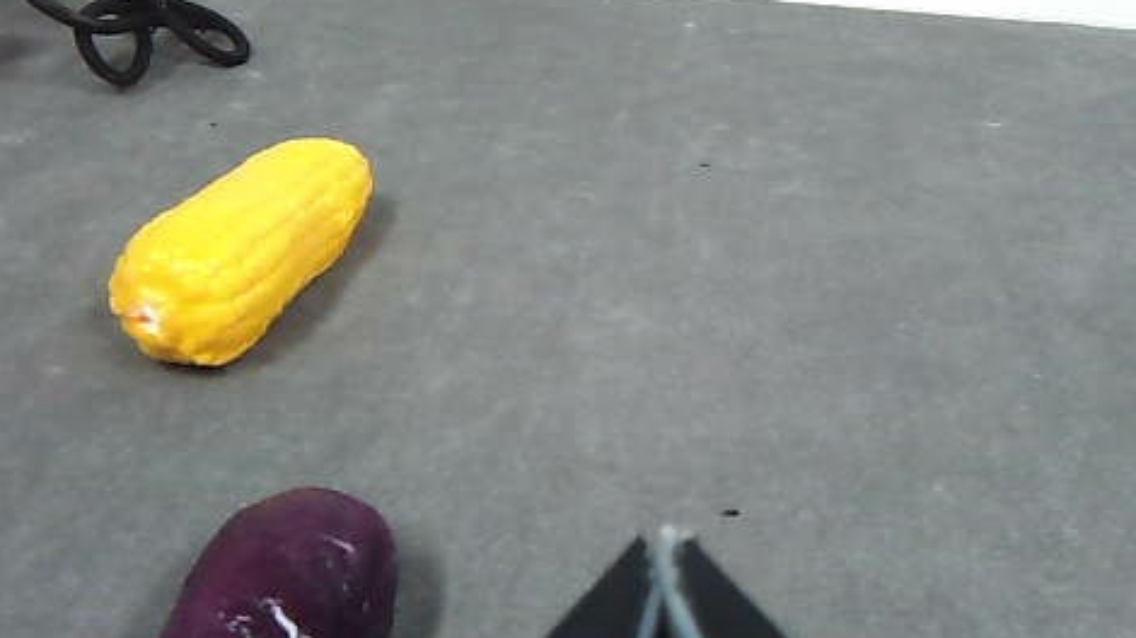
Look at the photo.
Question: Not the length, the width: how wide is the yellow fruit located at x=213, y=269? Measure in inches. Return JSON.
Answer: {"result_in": 1.8}

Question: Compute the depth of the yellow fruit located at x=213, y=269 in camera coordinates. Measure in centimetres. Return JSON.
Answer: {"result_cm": 32.7}

